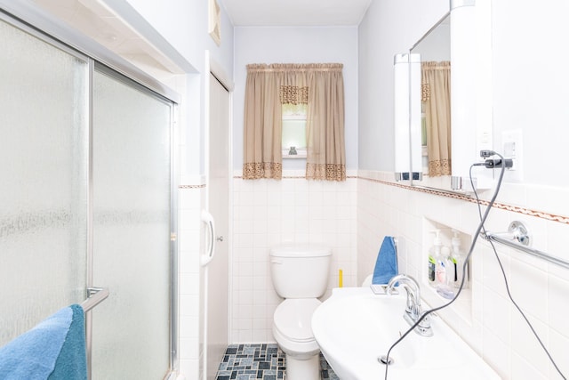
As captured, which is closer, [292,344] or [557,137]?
[557,137]

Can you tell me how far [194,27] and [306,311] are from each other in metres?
1.79

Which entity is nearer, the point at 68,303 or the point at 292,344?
the point at 68,303

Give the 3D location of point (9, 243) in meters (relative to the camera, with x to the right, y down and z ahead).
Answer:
(-0.61, 0.12, 0.68)

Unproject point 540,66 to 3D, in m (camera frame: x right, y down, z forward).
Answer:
(0.57, -0.27, 0.68)

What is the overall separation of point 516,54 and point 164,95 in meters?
1.32

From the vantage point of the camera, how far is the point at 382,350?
113 cm

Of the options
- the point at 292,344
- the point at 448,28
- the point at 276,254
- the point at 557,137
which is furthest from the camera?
the point at 276,254

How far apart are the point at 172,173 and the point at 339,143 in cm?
131

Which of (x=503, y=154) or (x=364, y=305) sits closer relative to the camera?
(x=503, y=154)

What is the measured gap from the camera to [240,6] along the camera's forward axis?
212cm

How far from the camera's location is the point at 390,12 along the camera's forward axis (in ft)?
5.41

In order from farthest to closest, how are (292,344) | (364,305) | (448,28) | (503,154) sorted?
(292,344) → (364,305) → (448,28) → (503,154)

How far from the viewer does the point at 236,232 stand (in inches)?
95.8

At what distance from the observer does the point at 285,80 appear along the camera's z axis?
239 centimetres

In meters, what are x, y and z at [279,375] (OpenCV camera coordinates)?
(-0.03, 1.24, 2.03)

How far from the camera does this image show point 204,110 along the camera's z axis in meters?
1.72

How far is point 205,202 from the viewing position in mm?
1737

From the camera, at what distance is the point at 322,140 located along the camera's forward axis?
7.77ft

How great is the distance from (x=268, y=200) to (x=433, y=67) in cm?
158

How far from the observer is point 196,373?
62.6 inches

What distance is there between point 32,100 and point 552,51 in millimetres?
1177

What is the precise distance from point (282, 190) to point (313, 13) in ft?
4.34
